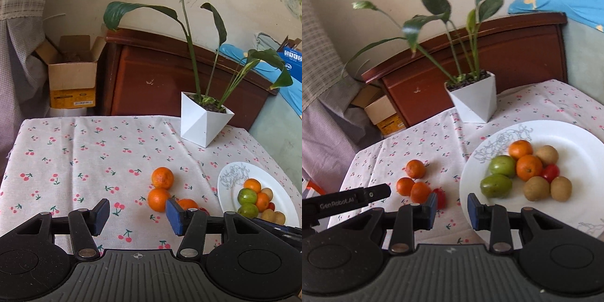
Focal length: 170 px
Measured from the camera, the cherry-print desk at x=82, y=160 is 227 mm away.
The distance between the lens and the spot at pixel x=53, y=192 is 175 mm.
The camera is separated from the spot at pixel x=255, y=95 by 404 mm.
The spot at pixel x=75, y=142 appears at a camera distance of 250 mm.
The distance of the spot at pixel x=121, y=28 from the cherry-print desk at x=82, y=160 is about 213 mm.
